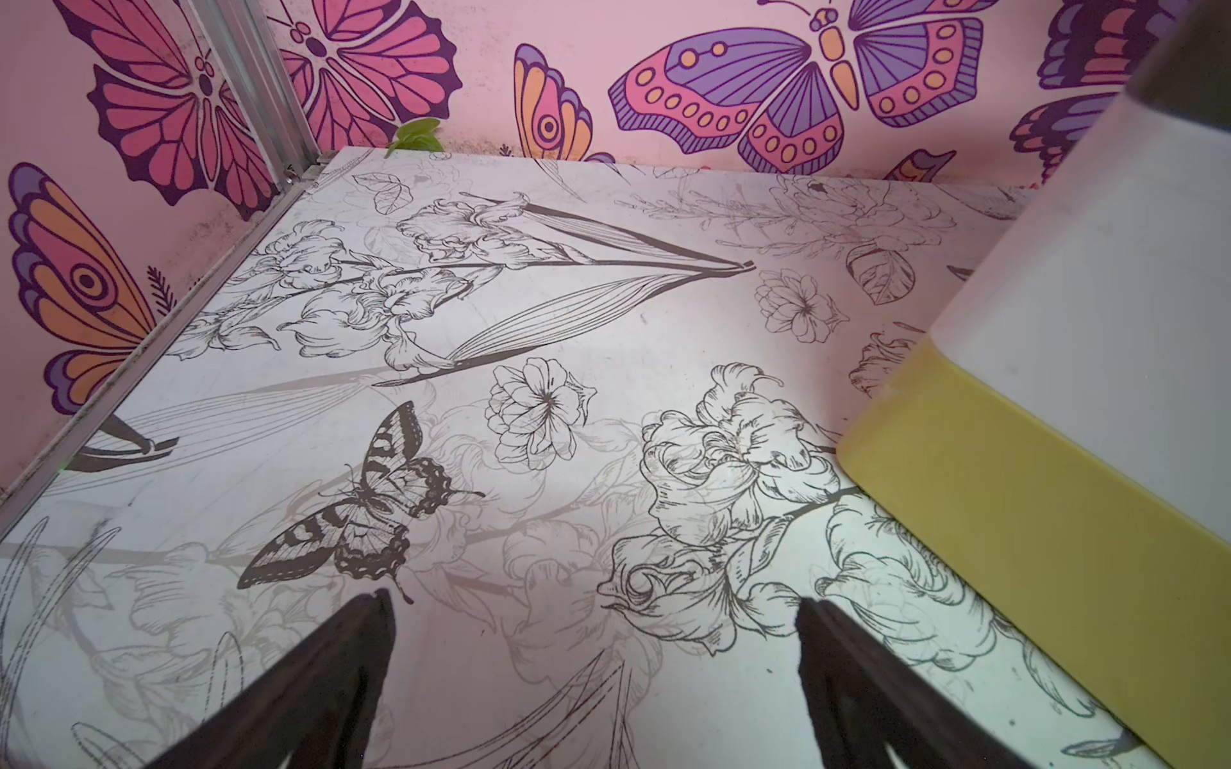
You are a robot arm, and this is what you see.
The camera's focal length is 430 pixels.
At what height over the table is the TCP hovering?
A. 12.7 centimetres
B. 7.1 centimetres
B. 7.1 centimetres

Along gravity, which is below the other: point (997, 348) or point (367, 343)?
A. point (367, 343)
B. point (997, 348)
A. point (367, 343)

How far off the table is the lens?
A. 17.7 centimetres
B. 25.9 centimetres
A. 17.7 centimetres

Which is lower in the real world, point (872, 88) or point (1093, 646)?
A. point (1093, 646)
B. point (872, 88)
A. point (1093, 646)

